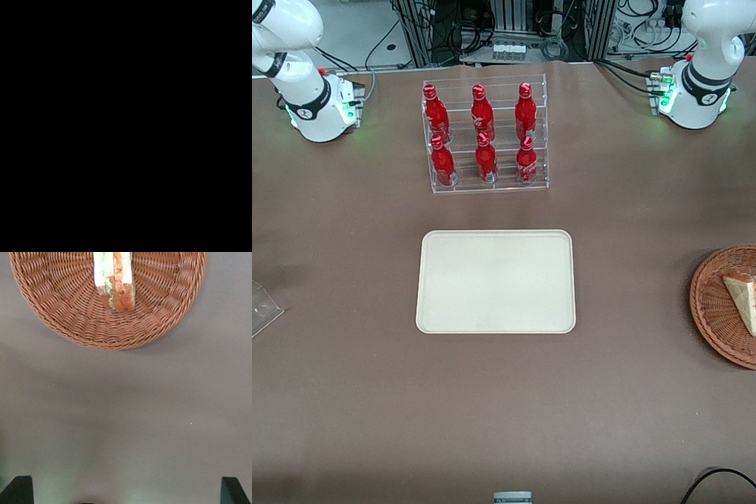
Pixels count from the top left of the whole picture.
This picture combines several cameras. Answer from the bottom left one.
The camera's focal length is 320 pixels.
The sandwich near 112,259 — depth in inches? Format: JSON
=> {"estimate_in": 16.9}
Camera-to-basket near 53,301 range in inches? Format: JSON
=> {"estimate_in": 21.0}
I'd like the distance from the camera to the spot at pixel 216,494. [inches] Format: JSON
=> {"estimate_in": 26.1}
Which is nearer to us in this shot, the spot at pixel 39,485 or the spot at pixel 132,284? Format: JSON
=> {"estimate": "spot at pixel 132,284"}
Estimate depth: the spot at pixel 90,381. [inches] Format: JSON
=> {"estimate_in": 23.9}
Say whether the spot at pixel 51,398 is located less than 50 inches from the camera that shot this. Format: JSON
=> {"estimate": true}
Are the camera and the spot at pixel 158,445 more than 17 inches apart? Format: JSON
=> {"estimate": true}
